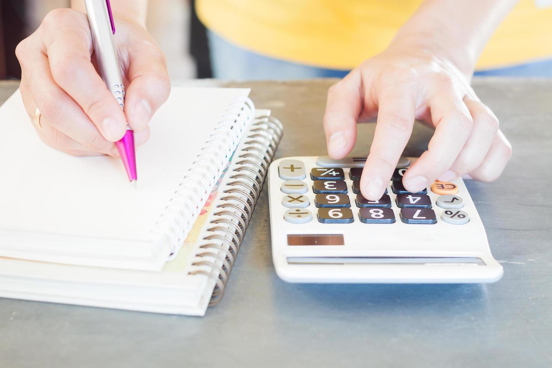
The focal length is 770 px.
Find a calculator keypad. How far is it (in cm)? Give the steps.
Pixel: (366, 209)
Opposite edges: (281, 189), (468, 216)
Apparent span = sqrt((468 - 281)^2 + (216 - 189)^2) = 189 px
True span ≈ 10.0 cm
Distance = focal length * true span / apparent span = 770 * 10.0 / 189 = 40.7 cm
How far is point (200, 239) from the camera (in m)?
0.38
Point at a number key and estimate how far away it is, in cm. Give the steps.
Pixel: (376, 216)
Opposite edges: (358, 214), (394, 216)
Apparent span = sqrt((394 - 358)^2 + (216 - 214)^2) = 36 px
True span ≈ 1.8 cm
Distance = focal length * true span / apparent span = 770 * 1.8 / 36 = 38.5 cm
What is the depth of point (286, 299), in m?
0.37
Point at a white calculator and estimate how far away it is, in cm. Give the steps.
Pixel: (372, 227)
Opposite edges: (270, 209), (501, 267)
Apparent span = sqrt((501 - 270)^2 + (267 - 209)^2) = 238 px
True span ≈ 12.0 cm
Distance = focal length * true span / apparent span = 770 * 12.0 / 238 = 38.8 cm
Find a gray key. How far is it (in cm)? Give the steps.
Pixel: (354, 162)
Opposite edges: (316, 162), (409, 163)
Apparent span = sqrt((409 - 316)^2 + (163 - 162)^2) = 93 px
True span ≈ 5.4 cm
Distance = focal length * true span / apparent span = 770 * 5.4 / 93 = 44.7 cm
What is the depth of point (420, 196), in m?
0.41
